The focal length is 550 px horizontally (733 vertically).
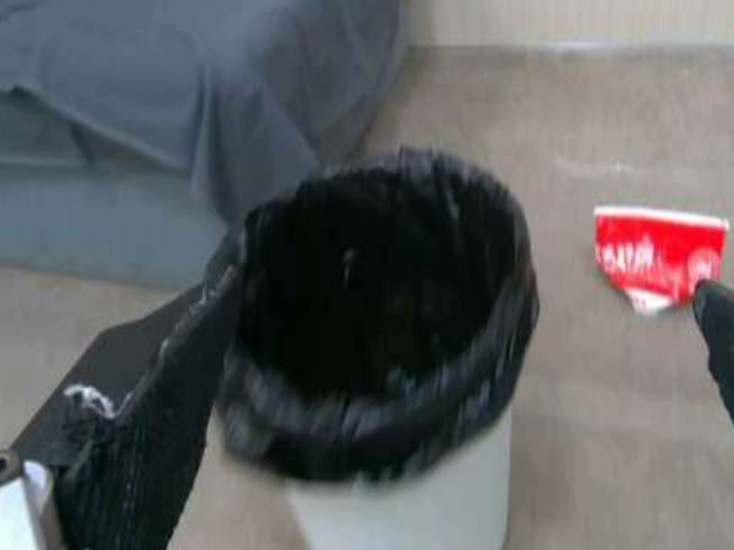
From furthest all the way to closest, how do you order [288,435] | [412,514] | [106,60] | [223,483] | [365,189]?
[106,60] > [223,483] > [365,189] > [412,514] > [288,435]

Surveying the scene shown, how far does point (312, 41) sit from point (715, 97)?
2.362ft

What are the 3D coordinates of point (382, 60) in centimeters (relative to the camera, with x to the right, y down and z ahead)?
(3.2, -30.6, 105.1)

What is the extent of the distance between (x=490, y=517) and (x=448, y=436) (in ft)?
0.420

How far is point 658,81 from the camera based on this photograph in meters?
1.017

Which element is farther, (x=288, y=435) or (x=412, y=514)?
(x=412, y=514)

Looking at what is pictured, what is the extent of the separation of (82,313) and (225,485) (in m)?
0.407

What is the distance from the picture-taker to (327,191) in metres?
0.491

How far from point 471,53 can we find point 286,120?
687 mm

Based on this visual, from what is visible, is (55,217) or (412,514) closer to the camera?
(412,514)

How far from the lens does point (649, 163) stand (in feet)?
2.796

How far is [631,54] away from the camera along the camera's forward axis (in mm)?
1112

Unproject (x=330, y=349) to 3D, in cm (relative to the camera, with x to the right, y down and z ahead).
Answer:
(-3.4, 5.5, 54.1)

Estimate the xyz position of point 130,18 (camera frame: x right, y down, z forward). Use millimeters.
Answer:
(-333, -273, 800)

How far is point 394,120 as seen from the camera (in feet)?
3.638

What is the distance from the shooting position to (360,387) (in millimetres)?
569

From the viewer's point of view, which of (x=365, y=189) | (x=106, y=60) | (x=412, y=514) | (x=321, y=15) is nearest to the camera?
(x=412, y=514)

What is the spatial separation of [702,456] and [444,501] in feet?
1.041

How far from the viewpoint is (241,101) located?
2.213 feet

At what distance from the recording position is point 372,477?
33.0 cm

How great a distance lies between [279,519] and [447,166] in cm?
32.6

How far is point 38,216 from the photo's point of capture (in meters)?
0.906

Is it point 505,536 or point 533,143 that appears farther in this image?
point 533,143
